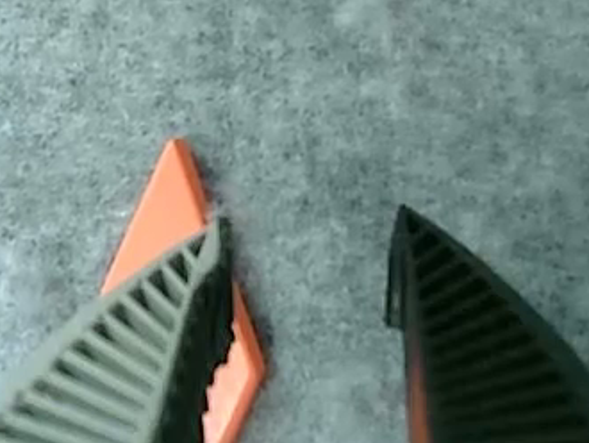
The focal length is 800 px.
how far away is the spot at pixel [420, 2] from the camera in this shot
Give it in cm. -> 15.2 cm
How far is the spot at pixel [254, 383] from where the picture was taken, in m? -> 0.154 m
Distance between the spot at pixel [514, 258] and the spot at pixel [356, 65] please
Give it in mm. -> 48 mm
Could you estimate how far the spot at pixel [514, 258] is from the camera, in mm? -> 150 mm
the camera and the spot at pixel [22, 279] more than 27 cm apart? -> Nope
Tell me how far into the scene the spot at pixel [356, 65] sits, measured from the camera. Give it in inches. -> 6.1 in
